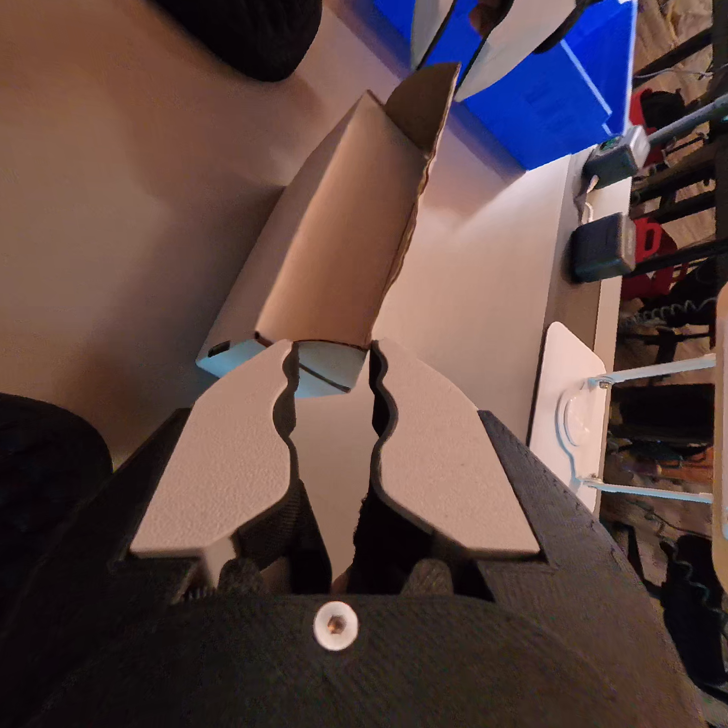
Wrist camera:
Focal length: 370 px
estimated depth of pixel (518, 336) (m) ... 0.45
deeper of pixel (83, 549) and pixel (646, 552) ... pixel (646, 552)
pixel (351, 3) distance to camera (m) ... 0.34
sensor-to-pixel (643, 503) distance (m) ... 2.40
pixel (592, 243) camera depth (m) ... 0.53
